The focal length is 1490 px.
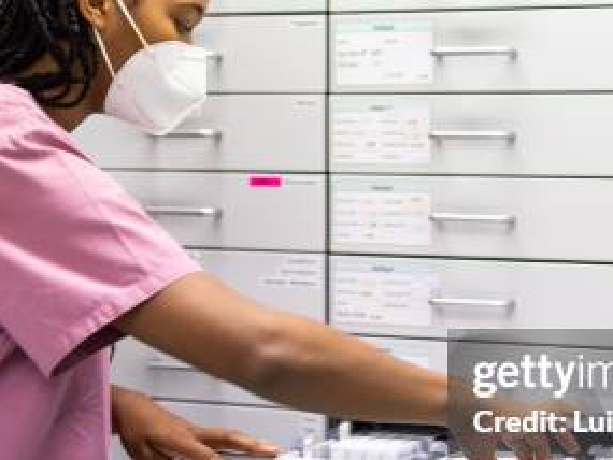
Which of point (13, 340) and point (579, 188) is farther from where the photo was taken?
point (579, 188)

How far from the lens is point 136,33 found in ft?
5.86

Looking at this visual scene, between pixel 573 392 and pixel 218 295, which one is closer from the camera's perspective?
pixel 218 295

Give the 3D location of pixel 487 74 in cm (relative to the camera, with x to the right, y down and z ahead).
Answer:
(32, -27, 262)

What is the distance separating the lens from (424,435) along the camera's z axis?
2688 millimetres

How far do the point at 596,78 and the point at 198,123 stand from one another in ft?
2.51

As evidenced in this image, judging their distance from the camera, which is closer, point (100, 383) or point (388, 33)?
point (100, 383)

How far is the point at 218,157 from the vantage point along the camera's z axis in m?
2.84

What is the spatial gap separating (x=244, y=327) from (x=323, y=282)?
1.30 meters

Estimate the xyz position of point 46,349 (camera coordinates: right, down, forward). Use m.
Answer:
(-0.27, 0.12, 1.53)

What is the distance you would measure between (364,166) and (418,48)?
0.78 ft

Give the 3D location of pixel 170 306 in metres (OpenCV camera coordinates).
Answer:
(-0.14, 0.08, 1.50)

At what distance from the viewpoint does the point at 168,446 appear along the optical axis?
198cm

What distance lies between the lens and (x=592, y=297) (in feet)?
8.40

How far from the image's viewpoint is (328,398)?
1513mm

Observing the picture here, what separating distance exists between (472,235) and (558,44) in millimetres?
368

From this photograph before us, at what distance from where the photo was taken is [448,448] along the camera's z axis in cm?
262

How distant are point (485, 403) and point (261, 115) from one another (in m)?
1.36

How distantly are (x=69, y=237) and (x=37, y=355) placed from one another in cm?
13

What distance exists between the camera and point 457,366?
8.61 feet

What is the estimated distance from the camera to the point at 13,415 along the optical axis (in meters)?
1.63
